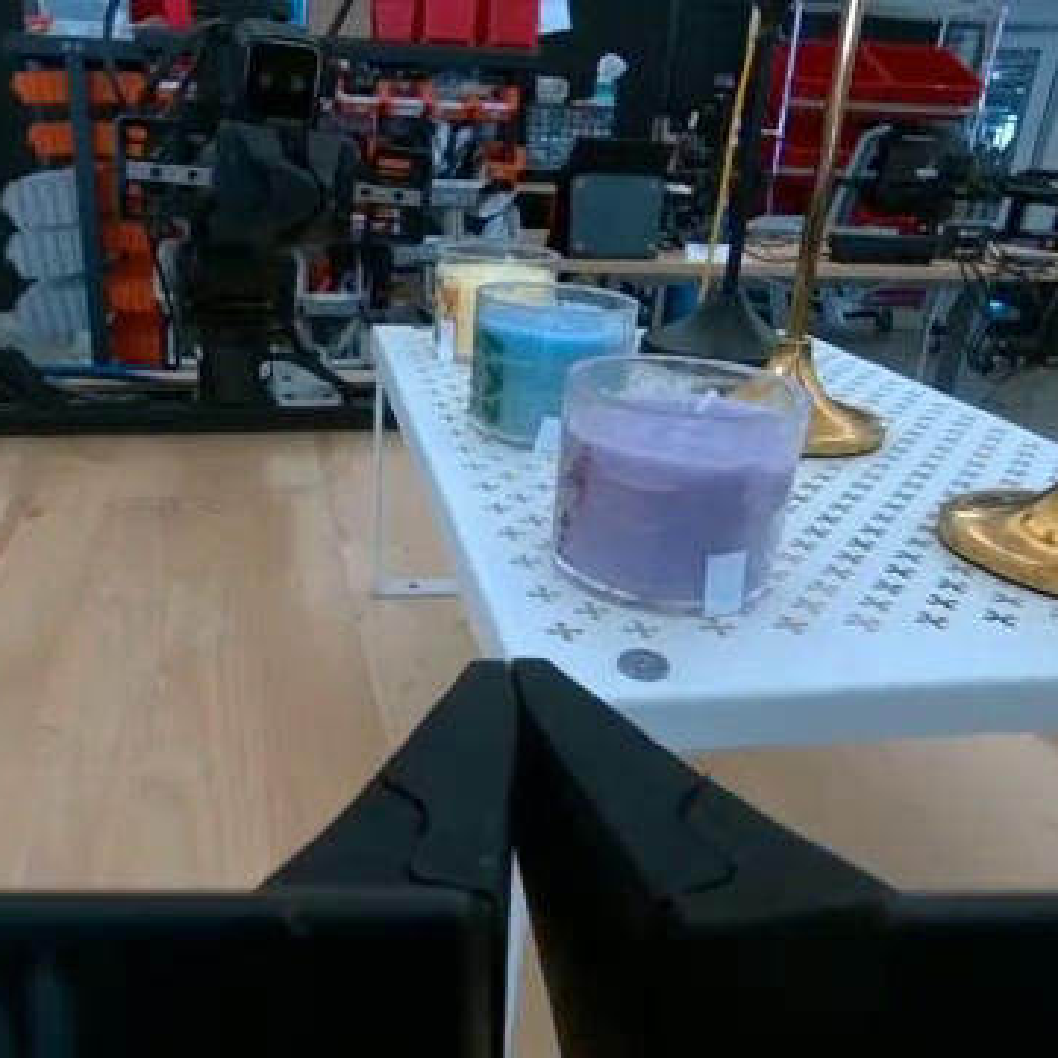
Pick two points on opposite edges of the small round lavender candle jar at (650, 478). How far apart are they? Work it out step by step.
Physical span ≈ 4.6 cm
Edges: (561, 462), (787, 503)
Apparent span = √((787 - 561)² + (503 - 462)²) = 230 px
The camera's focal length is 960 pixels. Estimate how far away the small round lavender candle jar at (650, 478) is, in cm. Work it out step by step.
Distance = focal length × physical span / apparent span = 960 × 4.6 / 230 = 19.2 cm
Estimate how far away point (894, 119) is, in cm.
393.6
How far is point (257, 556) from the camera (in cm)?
53.7
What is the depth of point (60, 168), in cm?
282.2
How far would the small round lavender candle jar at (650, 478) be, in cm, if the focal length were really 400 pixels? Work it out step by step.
Distance = focal length × physical span / apparent span = 400 × 4.6 / 230 = 8.0 cm
